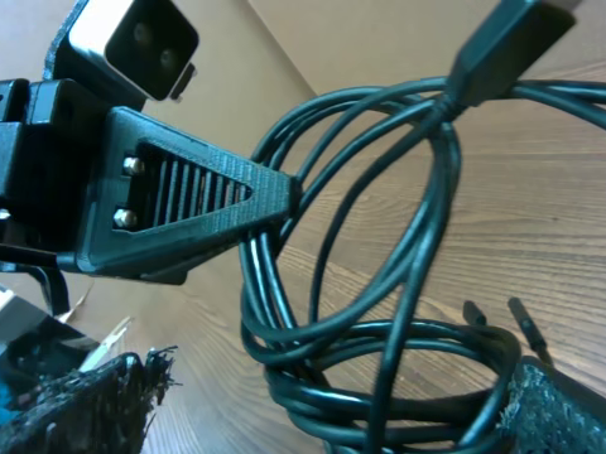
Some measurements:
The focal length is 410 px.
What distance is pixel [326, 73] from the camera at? 35.8 in
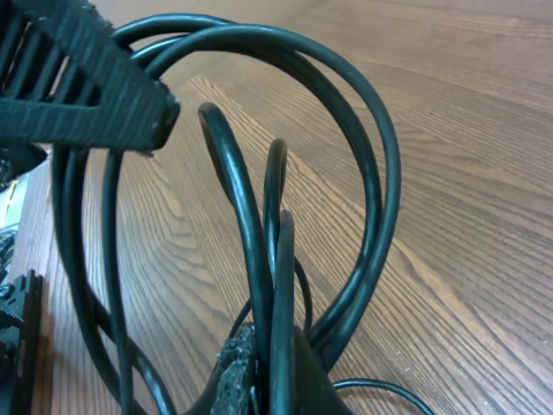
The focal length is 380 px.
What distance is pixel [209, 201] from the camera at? 18.9 in
